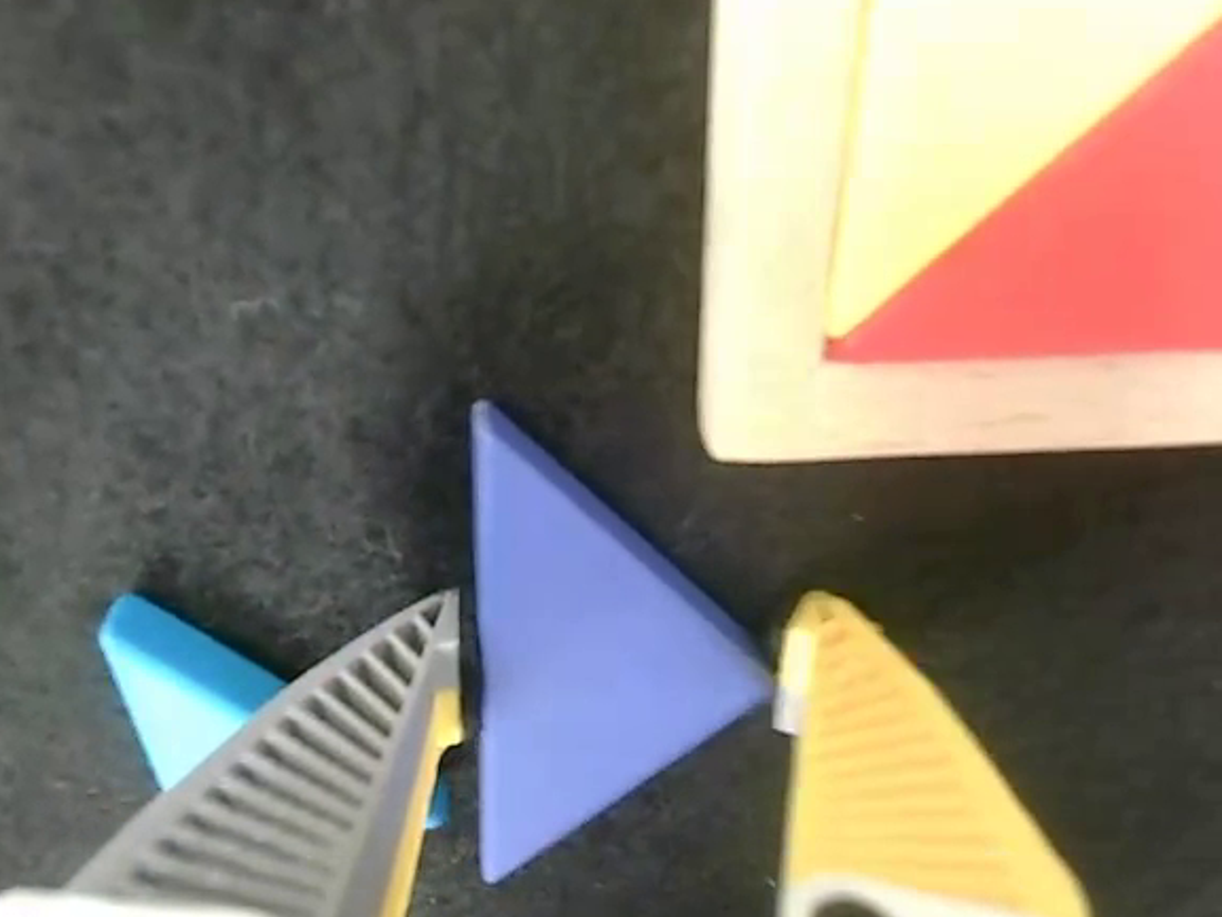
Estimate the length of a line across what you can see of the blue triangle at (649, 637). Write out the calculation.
Real size ~ 3.1 cm
Edge pixels: (479, 641), (745, 636)
Size in pixels = sqrt((745 - 479)**2 + (641 - 636)**2) = 266 px
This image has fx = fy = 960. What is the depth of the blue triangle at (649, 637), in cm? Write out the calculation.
Depth = focal length * real size / size in pixels = 960 * 3.1 / 266 = 11.2 cm
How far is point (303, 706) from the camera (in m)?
0.097
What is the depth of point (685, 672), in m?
0.112
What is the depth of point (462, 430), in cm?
10.1
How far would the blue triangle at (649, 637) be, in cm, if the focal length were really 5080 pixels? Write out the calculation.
Depth = focal length * real size / size in pixels = 5080 * 3.1 / 266 = 59.2 cm
